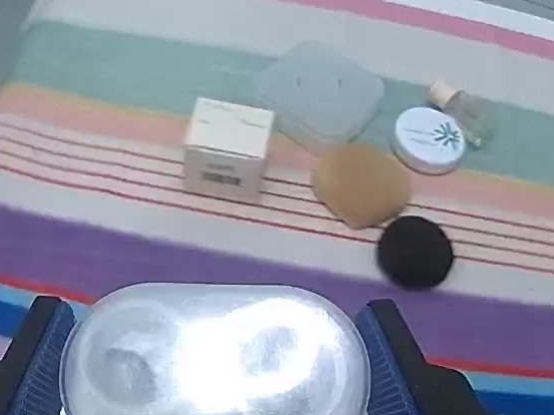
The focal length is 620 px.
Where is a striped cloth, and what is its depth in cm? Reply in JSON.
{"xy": [60, 195], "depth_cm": 40.9}
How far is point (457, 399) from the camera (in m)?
0.083
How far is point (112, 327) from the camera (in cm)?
11.5
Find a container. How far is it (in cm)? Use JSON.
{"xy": [183, 381], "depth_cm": 11.0}
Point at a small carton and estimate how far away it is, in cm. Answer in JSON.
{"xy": [227, 136], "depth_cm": 38.4}
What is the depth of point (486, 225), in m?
0.411
